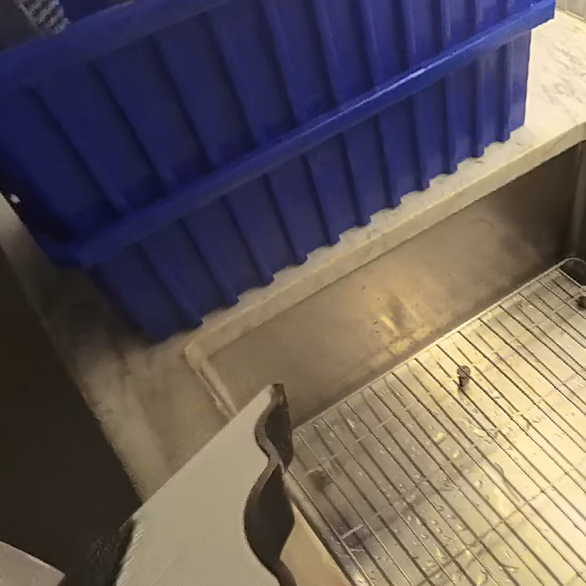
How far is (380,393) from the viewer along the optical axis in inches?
22.97

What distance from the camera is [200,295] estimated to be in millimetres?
467

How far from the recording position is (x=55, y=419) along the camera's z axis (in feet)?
4.94

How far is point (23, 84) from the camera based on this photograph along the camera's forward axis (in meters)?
0.34

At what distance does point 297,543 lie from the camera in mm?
325

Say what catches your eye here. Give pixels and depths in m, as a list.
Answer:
- blue bin (283, 57): 0.408 m
- steel sink (505, 219): 0.563 m

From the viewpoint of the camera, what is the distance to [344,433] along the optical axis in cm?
56.1

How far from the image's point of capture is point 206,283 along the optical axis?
465 millimetres

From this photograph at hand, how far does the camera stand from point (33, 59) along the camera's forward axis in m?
0.34
